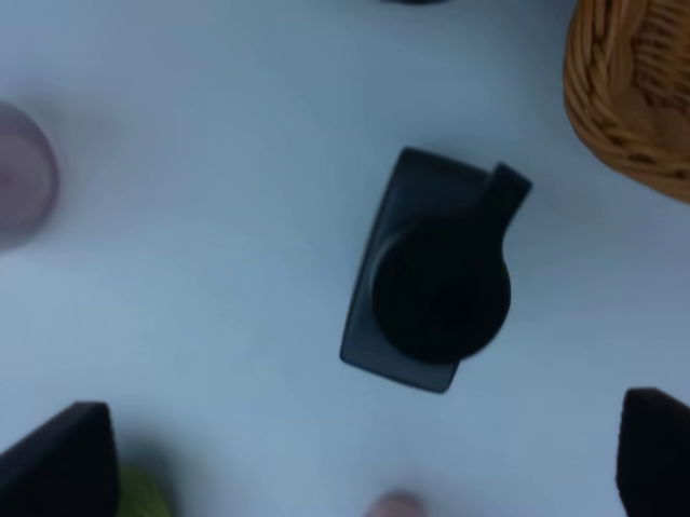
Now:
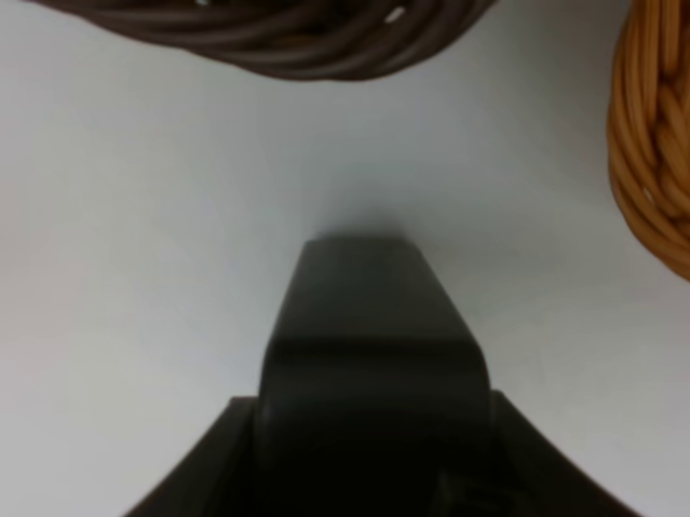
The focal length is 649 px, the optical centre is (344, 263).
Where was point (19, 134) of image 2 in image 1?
[186, 74]
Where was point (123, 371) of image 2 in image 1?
[234, 243]
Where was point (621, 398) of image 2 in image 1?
[582, 296]
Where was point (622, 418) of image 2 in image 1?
[583, 310]
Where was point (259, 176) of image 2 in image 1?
[339, 114]
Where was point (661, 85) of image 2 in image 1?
[591, 43]
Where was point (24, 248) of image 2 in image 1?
[179, 151]
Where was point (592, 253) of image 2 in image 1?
[565, 186]
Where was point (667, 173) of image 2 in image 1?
[592, 94]
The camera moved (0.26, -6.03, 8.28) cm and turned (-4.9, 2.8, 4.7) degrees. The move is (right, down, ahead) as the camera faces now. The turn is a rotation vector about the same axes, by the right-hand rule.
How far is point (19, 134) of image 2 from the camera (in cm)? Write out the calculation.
Same point in image 1: (186, 74)
Lens distortion: small
With the camera's turn undone = (186, 74) rotated by (4.9, -2.8, -4.7) degrees = (129, 25)
Disparity in x = 129 - 19 = 110 px
Pixels from centre = 129 - 344 = -215 px
Depth = (focal length * move right - pixels from centre * move ahead) / disparity = (649 * 0.26 - (-215) * 8.28) / 110 = (168.74 - (-1780.2)) / 110 = 1948.94 / 110 = 17.7 cm
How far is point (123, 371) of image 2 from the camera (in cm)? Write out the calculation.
Same point in image 1: (234, 243)
Lens distortion: small
With the camera's turn undone = (234, 243) rotated by (4.9, -2.8, -4.7) degrees = (197, 197)
Disparity in y = 197 - 371 = -174 px
Pixels from centre = 197 - 263 = -66 px
Depth = (focal length * move down - pixels from centre * move ahead) / disparity = (649 * (-6.03) - (-66) * 8.28) / (-174) = (-3913.47 - (-546.48)) / (-174) = -3366.99 / (-174) = 19.4 cm
